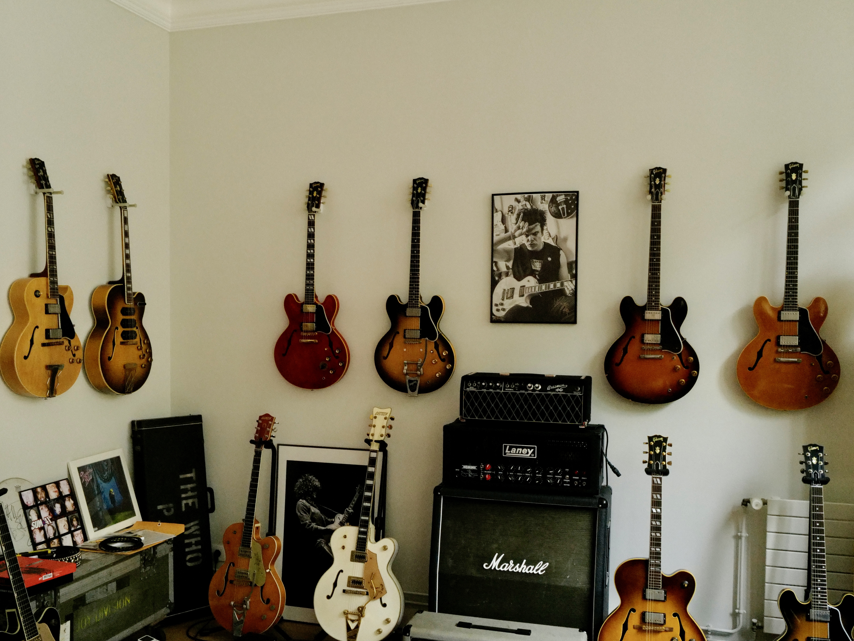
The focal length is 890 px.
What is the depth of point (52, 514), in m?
3.909
